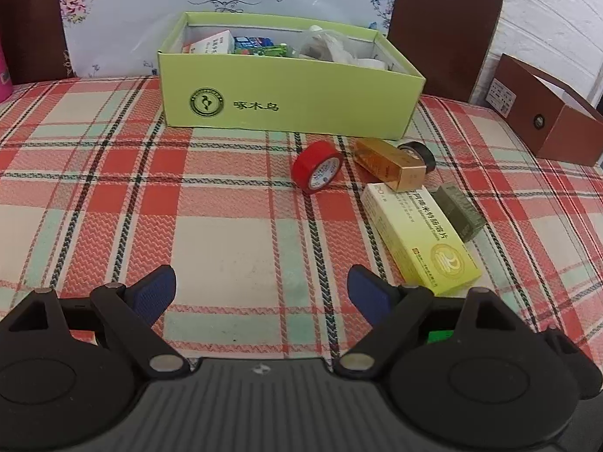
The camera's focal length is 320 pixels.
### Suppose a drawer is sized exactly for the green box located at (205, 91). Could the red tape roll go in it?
yes

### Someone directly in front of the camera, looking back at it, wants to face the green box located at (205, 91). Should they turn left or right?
right

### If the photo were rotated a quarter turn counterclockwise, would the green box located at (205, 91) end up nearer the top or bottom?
bottom

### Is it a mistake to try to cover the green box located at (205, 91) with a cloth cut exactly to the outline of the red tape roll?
yes

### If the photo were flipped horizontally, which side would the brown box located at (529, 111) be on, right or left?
left

